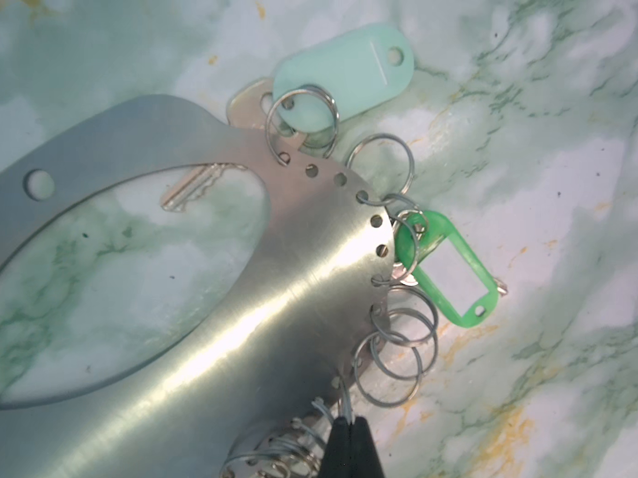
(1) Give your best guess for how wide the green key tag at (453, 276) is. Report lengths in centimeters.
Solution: 2.2 centimeters
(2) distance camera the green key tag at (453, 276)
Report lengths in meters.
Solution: 0.115 meters
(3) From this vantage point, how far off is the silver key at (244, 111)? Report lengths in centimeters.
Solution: 10.0 centimeters
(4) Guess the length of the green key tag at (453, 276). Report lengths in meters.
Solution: 0.049 meters
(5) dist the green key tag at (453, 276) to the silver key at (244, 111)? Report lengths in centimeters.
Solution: 9.0 centimeters
